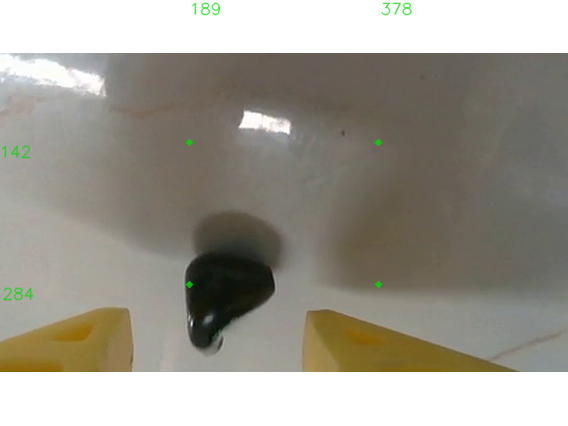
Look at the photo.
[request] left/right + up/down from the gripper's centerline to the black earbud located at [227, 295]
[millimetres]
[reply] Move the gripper 2 millimeters to the right and 6 millimeters up.
